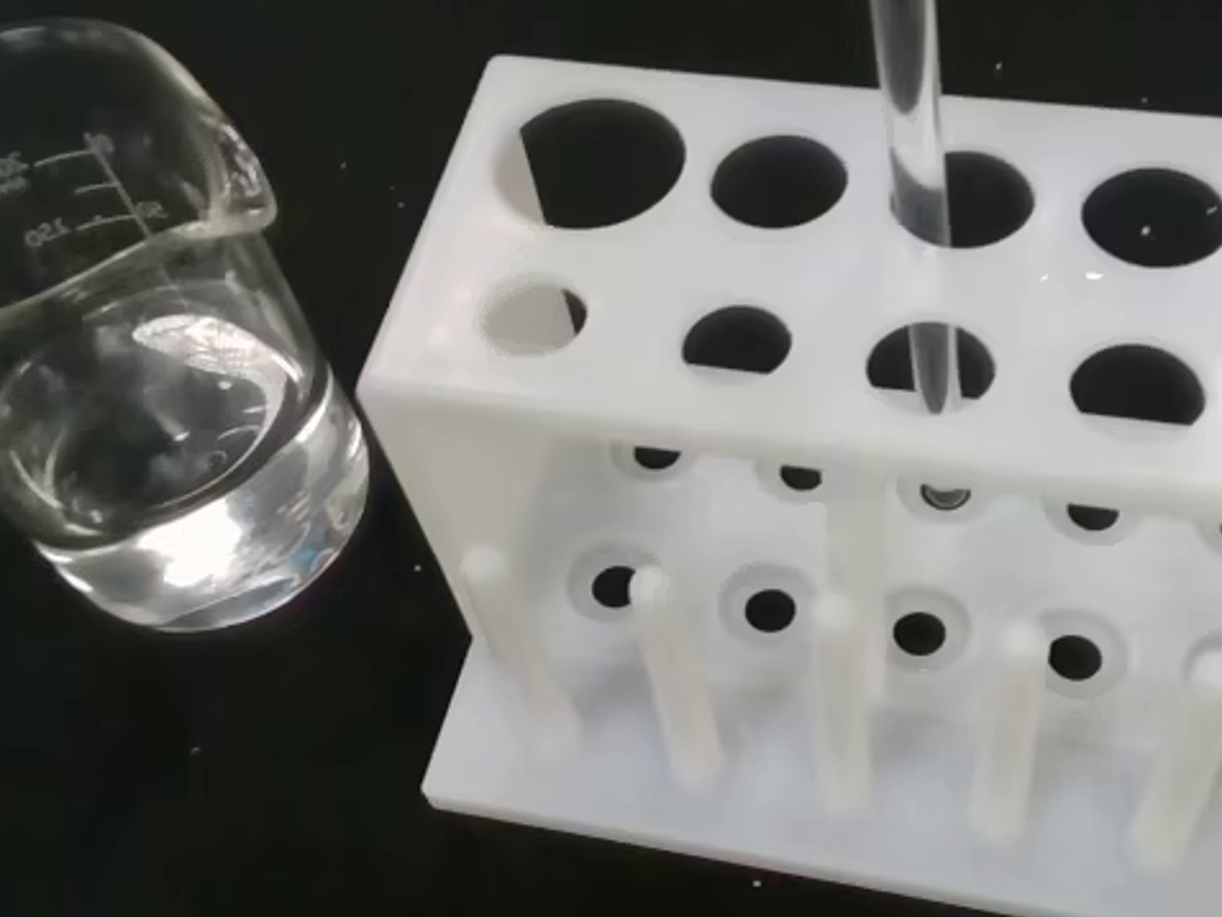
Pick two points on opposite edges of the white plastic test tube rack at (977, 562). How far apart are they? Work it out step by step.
Real span ≈ 13.1 cm
Edges: (931, 897), (1000, 103)
Span in pixels = √((1000 - 931)² + (897 - 103)²) = 797 px
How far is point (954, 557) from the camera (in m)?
0.297
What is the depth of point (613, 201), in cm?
35.1
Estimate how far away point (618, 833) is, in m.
0.276
